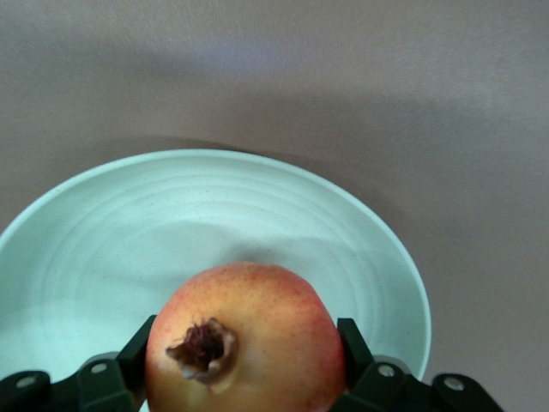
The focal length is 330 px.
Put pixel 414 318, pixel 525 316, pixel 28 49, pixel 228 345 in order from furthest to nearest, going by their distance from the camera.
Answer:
pixel 525 316 → pixel 414 318 → pixel 28 49 → pixel 228 345

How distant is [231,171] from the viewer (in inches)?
5.89

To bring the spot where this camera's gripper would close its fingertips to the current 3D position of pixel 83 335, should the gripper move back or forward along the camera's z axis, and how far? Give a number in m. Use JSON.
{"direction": "forward", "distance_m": 0.021}

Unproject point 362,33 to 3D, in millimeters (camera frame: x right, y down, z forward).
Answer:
(37, -76, 143)

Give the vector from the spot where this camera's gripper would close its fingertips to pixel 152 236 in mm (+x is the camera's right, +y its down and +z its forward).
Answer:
(-52, -45, 3)

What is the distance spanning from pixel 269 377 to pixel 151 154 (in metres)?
0.095

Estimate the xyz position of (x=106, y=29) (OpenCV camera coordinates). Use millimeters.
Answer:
(-71, -75, 138)

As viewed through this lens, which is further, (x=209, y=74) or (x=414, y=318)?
(x=414, y=318)

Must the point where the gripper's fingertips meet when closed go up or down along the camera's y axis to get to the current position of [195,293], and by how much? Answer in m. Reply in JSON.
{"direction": "up", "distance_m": 0.030}

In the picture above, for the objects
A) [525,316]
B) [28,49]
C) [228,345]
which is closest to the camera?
[228,345]

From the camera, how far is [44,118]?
0.150 m

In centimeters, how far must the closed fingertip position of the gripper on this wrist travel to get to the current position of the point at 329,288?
4.6

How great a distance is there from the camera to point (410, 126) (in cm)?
15.8

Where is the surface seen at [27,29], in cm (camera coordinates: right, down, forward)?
(-10.4, -7.4, 13.7)

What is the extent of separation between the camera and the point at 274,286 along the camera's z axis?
0.384 feet

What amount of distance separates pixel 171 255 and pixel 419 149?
0.135 m

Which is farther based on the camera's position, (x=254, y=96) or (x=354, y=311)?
(x=354, y=311)

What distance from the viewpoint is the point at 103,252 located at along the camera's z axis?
16.6 cm

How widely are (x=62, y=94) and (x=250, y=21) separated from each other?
90mm

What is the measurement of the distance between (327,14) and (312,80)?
0.027m

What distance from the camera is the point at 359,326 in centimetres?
18.8

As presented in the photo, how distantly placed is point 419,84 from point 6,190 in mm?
204

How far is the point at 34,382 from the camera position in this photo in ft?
0.329

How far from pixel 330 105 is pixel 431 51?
0.164 ft

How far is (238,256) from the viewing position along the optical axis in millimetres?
173

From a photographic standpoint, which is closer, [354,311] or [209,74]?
[209,74]

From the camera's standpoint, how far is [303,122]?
155mm
